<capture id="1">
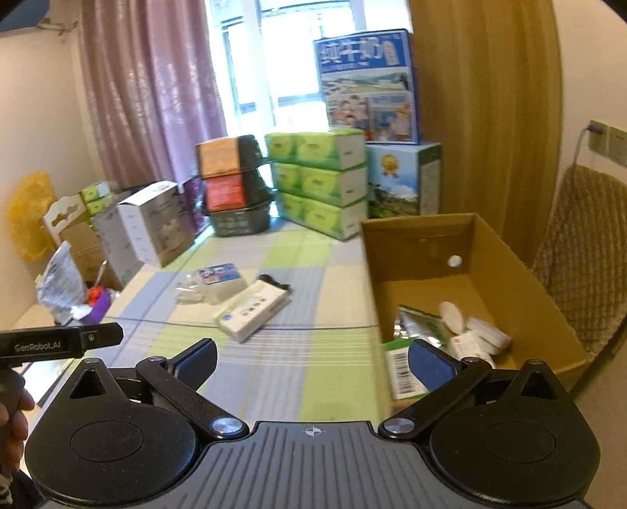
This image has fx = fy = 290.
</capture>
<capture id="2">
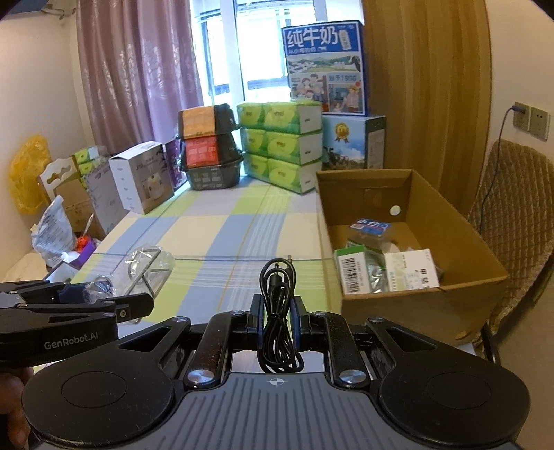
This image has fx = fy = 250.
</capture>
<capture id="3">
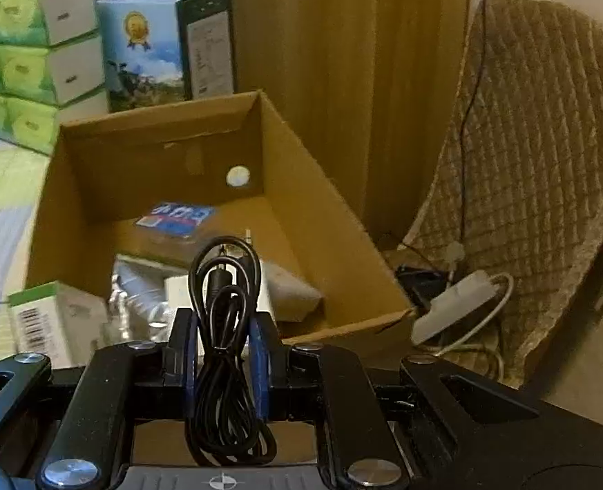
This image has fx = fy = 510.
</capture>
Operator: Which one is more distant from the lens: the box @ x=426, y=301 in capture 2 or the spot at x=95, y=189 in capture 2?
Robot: the spot at x=95, y=189 in capture 2
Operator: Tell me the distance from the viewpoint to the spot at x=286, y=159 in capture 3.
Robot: about 18.4 inches
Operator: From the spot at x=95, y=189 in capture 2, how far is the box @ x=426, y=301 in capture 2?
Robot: about 57.8 inches
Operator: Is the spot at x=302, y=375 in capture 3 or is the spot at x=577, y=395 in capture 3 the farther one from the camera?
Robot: the spot at x=577, y=395 in capture 3
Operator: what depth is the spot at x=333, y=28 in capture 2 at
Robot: about 19.7 inches
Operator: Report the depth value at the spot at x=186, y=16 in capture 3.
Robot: about 23.9 inches
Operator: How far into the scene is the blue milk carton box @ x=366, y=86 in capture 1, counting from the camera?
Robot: about 22.1 inches
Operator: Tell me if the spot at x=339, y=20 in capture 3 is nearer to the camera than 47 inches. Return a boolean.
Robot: true
